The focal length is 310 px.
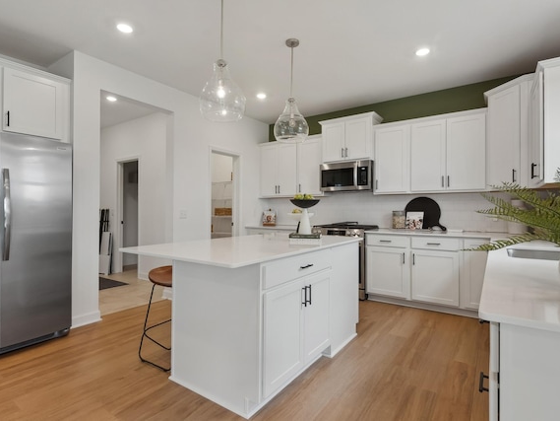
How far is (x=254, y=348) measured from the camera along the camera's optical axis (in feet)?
5.75

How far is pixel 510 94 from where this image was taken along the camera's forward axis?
322 centimetres

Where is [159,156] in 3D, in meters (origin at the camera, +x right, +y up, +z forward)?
(-1.99, 0.90, 5.15)

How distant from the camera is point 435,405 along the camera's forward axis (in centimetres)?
190

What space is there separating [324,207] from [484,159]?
231cm

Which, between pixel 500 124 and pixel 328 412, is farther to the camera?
pixel 500 124

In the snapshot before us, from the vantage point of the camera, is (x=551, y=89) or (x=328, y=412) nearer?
(x=328, y=412)

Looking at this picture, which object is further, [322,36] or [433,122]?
[433,122]

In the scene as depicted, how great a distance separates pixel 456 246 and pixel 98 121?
4091 mm

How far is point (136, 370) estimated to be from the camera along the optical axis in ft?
7.47

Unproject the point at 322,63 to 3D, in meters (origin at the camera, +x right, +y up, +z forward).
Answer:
(0.46, 1.58, 3.37)

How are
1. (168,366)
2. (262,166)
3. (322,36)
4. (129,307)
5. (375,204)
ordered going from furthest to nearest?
1. (262,166)
2. (375,204)
3. (129,307)
4. (322,36)
5. (168,366)

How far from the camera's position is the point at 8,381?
2.13m

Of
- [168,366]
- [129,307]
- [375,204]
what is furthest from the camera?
[375,204]

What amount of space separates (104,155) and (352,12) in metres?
5.32

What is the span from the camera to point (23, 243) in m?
2.56

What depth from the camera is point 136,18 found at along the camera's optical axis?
2599mm

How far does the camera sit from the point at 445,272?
3.53 metres

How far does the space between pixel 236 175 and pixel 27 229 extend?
3.04 meters

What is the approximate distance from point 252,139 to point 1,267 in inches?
150

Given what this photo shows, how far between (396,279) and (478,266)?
888 millimetres

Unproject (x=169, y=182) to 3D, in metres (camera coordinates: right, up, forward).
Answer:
(-1.45, 0.36, 4.09)

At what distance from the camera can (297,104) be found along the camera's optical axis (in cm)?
466
